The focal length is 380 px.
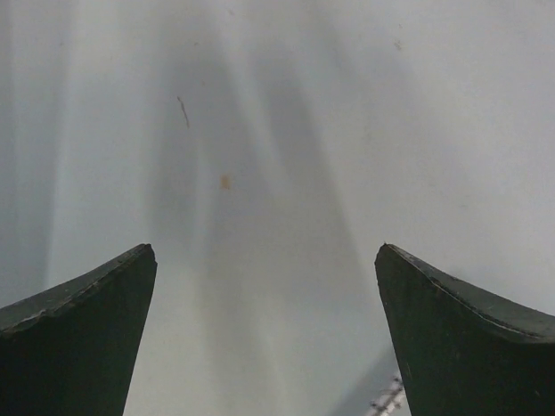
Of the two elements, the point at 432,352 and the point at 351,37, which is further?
the point at 351,37

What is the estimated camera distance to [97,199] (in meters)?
0.23

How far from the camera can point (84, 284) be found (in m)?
0.10

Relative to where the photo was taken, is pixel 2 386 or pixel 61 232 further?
pixel 61 232

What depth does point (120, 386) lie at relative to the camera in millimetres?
113

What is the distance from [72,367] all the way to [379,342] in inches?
5.59

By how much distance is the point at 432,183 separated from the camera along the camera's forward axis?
0.21 metres

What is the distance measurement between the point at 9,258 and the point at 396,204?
9.13 inches

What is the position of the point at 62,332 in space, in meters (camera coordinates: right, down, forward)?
(-0.046, 0.027, 0.080)

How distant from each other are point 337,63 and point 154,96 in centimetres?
12.3

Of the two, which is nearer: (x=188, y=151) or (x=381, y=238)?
(x=381, y=238)

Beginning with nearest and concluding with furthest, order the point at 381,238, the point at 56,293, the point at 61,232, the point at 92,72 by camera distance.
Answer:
the point at 56,293
the point at 381,238
the point at 61,232
the point at 92,72

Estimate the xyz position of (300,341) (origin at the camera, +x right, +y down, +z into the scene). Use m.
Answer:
(0.011, 0.066, 0.190)

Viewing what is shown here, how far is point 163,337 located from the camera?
0.20m

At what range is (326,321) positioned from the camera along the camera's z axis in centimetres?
19.2

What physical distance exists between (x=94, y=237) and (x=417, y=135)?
19.8 centimetres

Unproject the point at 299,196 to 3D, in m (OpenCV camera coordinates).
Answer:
(0.012, -0.007, 0.218)

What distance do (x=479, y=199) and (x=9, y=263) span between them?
0.27m

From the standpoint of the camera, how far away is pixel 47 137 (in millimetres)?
258

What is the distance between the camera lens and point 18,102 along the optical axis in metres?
0.27

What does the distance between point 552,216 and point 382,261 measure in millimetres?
116

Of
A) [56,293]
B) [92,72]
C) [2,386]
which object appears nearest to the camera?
[2,386]

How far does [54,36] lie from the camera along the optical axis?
295 mm
